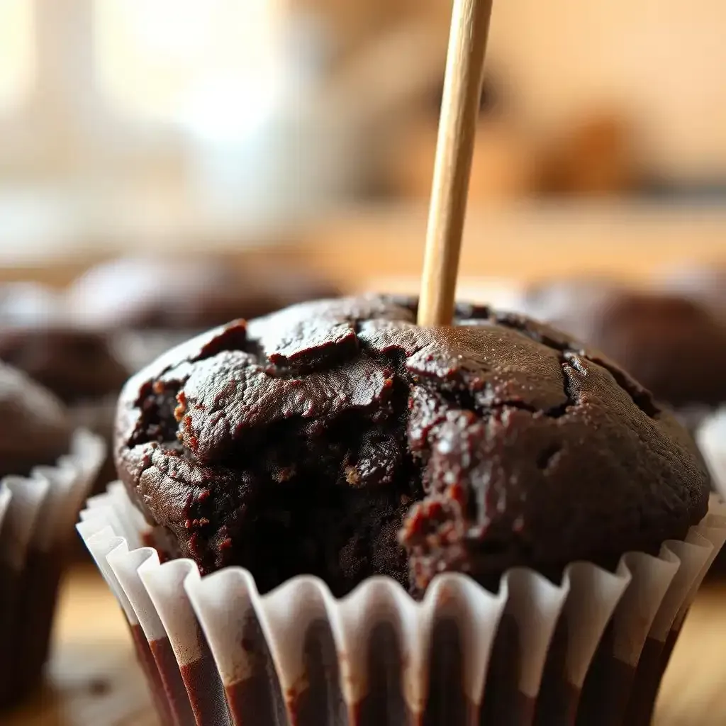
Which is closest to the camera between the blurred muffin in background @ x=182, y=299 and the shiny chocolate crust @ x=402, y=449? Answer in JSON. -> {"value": "shiny chocolate crust"}
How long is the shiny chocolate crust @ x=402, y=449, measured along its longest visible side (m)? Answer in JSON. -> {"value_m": 0.075}
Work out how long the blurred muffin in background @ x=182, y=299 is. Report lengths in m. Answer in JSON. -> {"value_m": 0.058}
